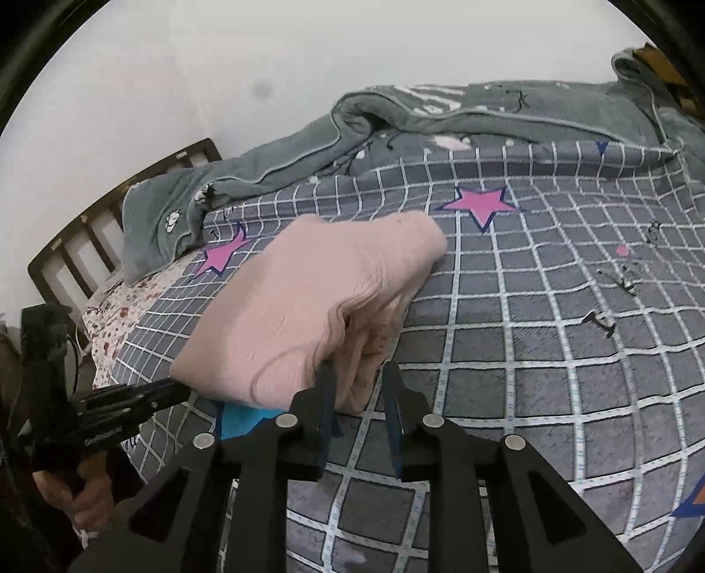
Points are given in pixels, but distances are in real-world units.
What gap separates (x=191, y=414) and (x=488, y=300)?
0.28 metres

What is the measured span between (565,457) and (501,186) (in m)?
0.38

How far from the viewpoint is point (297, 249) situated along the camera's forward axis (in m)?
0.27

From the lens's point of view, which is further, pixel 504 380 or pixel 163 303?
pixel 163 303

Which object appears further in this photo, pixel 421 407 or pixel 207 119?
pixel 207 119

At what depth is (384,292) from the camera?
0.625 feet

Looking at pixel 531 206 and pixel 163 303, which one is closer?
pixel 531 206

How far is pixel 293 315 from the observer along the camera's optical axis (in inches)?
6.98

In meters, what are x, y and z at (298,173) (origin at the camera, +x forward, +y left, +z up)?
(0.507, 0.123, 0.262)

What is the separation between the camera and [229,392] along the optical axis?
161 mm

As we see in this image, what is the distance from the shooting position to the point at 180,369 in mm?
184

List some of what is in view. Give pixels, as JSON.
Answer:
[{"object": "wooden headboard", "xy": [110, 220]}]

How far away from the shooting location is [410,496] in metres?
0.11

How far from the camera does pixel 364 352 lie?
191mm

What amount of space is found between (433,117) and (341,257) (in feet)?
1.21

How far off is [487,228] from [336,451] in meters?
0.28

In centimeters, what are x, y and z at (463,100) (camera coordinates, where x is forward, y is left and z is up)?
(40.9, -21.4, 40.5)

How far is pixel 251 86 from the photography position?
0.76 m
